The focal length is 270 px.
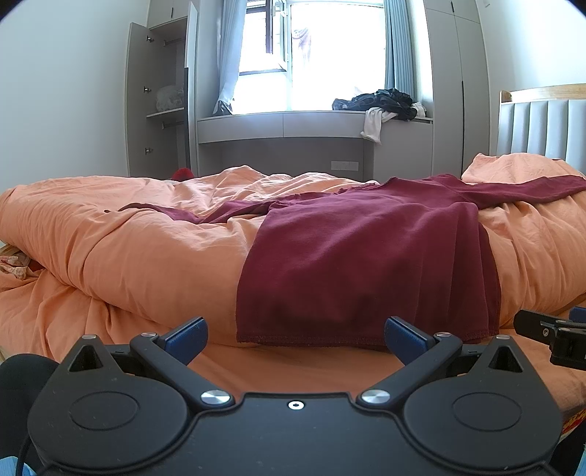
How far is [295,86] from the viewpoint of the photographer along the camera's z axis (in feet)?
7.710

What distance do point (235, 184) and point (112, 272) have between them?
61.5 cm

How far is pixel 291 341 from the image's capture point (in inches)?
11.09

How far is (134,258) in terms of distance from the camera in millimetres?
336

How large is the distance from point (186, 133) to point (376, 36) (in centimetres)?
207.7

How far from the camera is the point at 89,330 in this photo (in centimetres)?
32.8

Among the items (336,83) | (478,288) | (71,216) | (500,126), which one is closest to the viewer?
(478,288)

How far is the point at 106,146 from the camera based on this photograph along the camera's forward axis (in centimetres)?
154.4

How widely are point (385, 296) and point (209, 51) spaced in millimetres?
2563

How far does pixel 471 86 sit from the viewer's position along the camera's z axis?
1.566 meters

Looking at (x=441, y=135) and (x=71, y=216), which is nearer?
(x=71, y=216)

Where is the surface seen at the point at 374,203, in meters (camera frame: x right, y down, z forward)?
(0.119, -0.078, 0.414)

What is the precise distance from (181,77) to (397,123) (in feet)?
6.822

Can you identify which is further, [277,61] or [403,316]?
[277,61]

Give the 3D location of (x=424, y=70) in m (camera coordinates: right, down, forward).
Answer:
(1.035, -1.498, 1.698)

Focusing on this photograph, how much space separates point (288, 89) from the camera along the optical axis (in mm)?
2319

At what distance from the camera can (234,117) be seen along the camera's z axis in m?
1.881

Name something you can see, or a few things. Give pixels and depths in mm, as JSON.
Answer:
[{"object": "open wardrobe", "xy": [157, 103], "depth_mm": 1953}, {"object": "rumpled orange duvet", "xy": [128, 249], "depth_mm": 347}]
